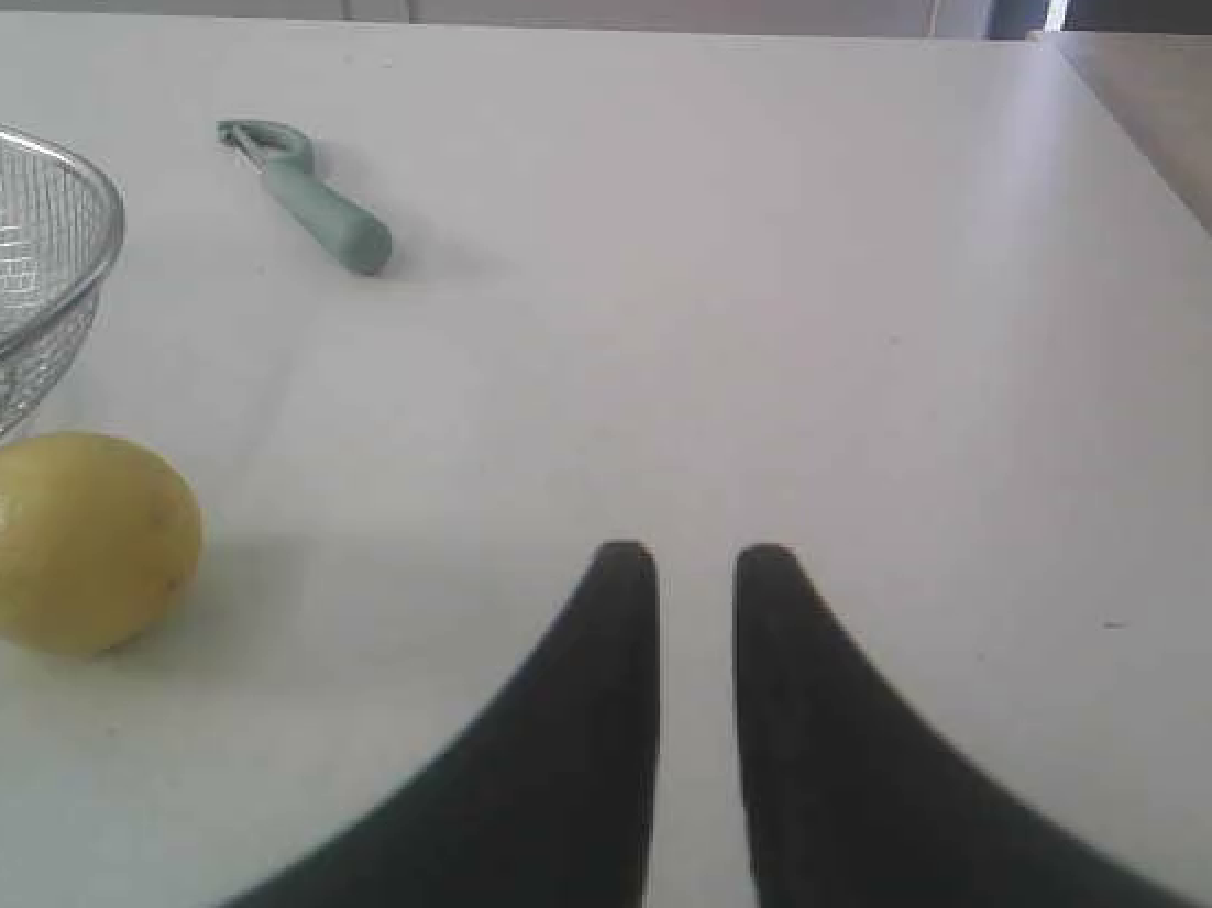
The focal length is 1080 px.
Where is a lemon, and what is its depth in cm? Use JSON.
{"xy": [86, 541], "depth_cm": 28.2}
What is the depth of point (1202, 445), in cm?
39.5
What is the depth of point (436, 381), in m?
0.398
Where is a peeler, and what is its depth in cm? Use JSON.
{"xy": [309, 192], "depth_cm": 47.9}
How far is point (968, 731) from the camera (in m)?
0.292
